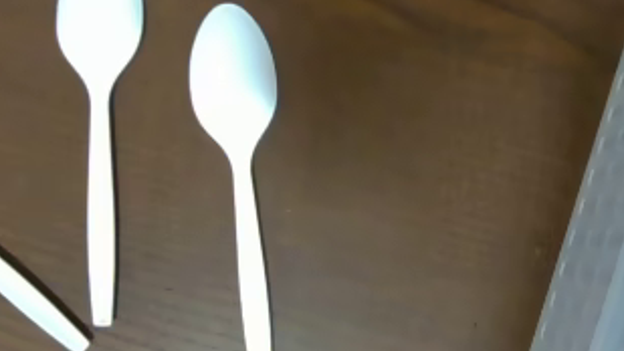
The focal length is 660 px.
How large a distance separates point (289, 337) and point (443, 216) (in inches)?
3.35

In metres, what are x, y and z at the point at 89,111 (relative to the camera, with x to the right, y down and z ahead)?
(-0.097, -0.027, 0.289)

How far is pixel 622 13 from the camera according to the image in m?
0.290

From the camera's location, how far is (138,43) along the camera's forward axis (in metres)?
0.291

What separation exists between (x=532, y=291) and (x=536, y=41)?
0.109m

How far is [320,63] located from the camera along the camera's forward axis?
0.951ft

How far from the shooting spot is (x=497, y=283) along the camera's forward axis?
0.282 m

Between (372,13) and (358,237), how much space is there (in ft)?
0.318

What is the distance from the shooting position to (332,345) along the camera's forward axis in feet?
0.923

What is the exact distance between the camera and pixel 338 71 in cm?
29.0

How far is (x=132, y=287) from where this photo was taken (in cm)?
28.4

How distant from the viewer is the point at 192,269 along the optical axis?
0.284 meters

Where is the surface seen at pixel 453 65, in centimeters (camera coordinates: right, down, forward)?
(6.1, -4.7, 28.9)

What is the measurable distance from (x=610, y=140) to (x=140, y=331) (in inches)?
8.39

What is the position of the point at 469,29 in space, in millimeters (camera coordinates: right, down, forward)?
(68, -62, 290)

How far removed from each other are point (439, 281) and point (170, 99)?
141mm

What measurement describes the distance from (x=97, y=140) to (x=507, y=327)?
7.72 inches

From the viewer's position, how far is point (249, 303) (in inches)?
11.14

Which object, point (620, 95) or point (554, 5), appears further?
point (554, 5)

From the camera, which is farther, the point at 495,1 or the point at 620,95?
the point at 495,1
